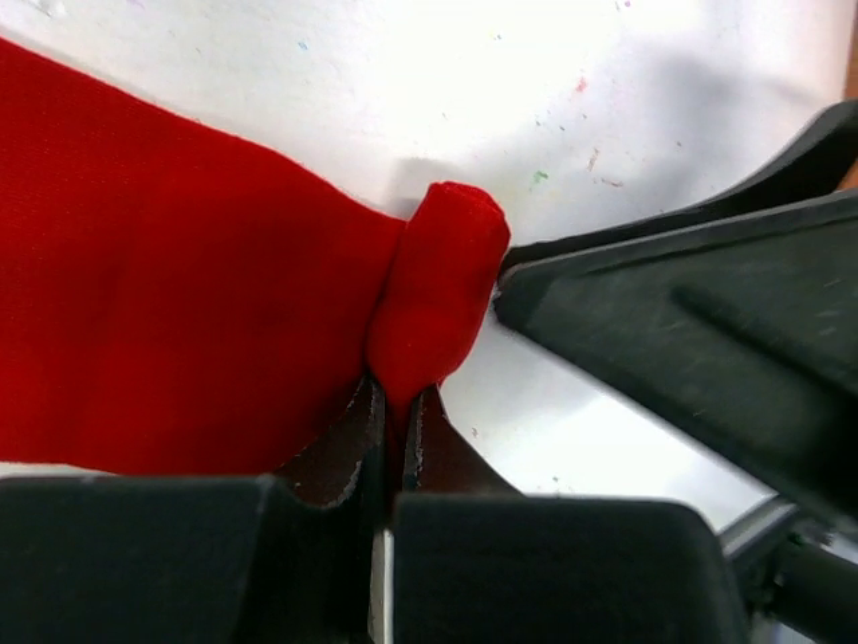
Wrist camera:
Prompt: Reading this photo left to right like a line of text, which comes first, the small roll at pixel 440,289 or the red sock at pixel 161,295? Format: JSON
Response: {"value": "the red sock"}

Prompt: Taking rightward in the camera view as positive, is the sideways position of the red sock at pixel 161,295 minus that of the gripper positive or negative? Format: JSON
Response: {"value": "negative"}

